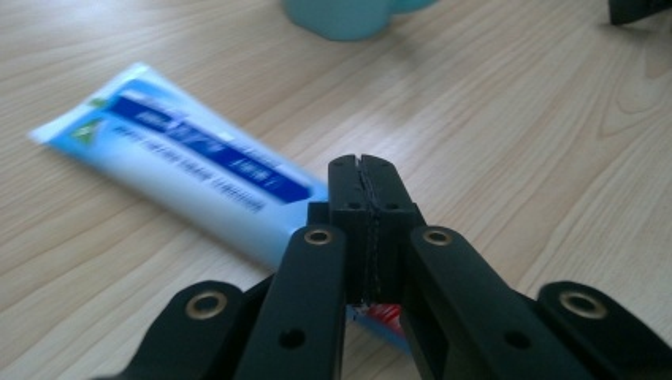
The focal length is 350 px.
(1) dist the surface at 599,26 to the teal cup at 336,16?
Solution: 193 millimeters
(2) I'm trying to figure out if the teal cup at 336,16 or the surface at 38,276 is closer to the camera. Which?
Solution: the surface at 38,276
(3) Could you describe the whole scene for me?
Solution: A black gripper with its jaws closed reaches in from the bottom of the view over a light wood-grain table. Beneath and beyond it lies a blurry blue and white tube with a dark blue label band. Part of a teal cup shows at the top, and a bit of a dark object is visible in the top right corner.
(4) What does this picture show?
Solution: It shows a closed black gripper over a wood-grain table with a blue and white tube lying on it and part of a teal cup behind.
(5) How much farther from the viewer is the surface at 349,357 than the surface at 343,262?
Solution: 60 millimeters
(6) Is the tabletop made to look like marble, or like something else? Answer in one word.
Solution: Wood
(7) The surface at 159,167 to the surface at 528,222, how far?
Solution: 165 millimeters
